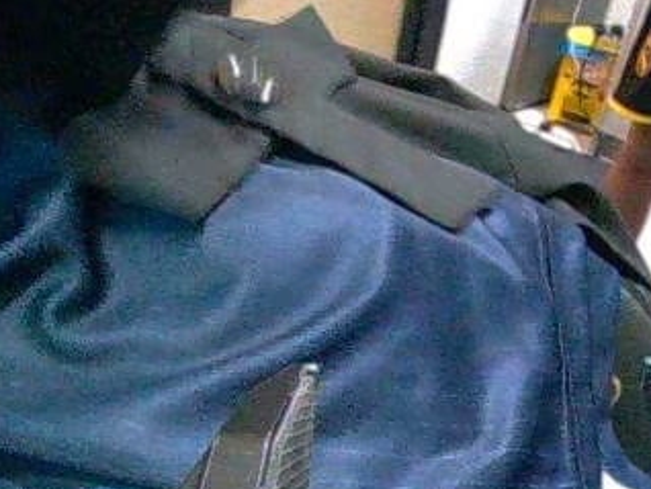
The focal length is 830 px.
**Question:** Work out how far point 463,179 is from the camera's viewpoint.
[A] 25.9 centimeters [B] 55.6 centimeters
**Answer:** A

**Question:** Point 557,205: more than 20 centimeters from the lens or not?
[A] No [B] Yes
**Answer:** B

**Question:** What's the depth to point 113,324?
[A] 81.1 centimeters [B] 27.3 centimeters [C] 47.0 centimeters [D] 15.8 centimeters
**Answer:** D

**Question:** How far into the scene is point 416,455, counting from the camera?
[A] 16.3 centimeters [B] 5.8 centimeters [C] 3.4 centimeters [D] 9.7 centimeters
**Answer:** A

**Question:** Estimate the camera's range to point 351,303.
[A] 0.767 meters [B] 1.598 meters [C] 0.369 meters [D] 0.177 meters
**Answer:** D

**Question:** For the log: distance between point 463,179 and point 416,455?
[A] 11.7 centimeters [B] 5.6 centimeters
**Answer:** A

